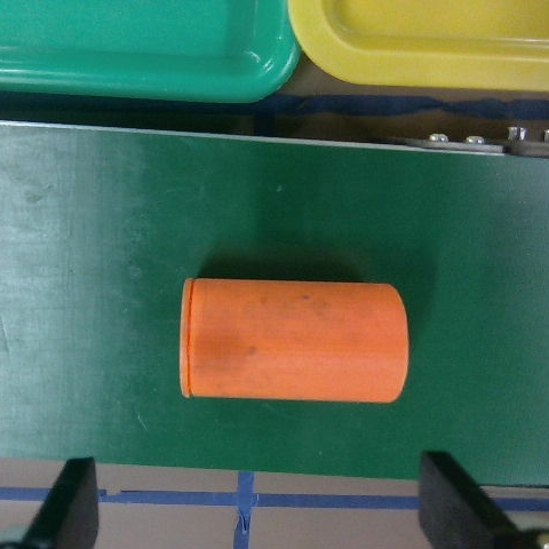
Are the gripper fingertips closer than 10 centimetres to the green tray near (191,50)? No
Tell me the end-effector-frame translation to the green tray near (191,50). Left by 2.4 centimetres / up by 15.4 centimetres / forward by 11.4 centimetres
